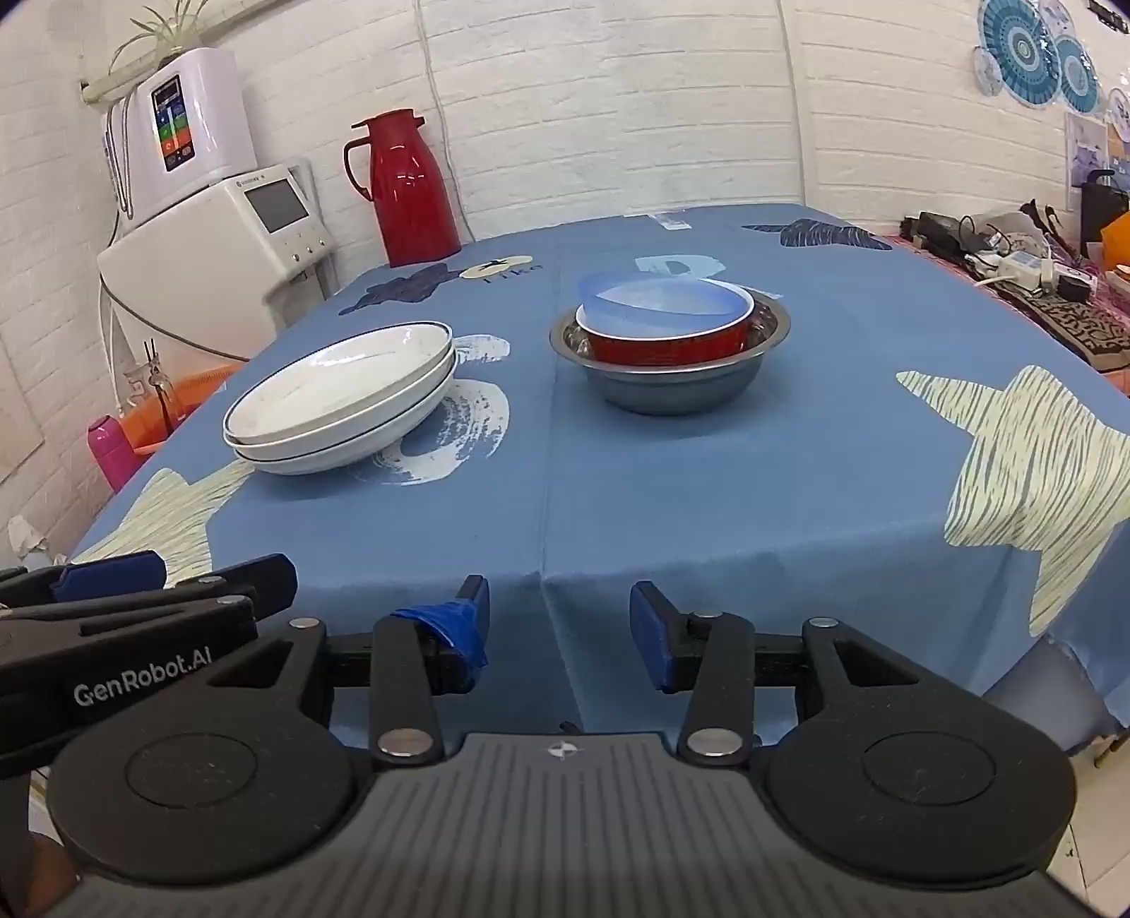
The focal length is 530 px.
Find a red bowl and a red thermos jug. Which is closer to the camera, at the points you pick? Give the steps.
Red bowl: at (724, 342), depth: about 26.6 cm
Red thermos jug: at (406, 180), depth: about 79.5 cm
Compare the depths: 26.6 < 79.5
Answer: red bowl
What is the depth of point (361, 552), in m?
0.25
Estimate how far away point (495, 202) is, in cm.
91.5
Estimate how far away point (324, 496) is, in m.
0.29
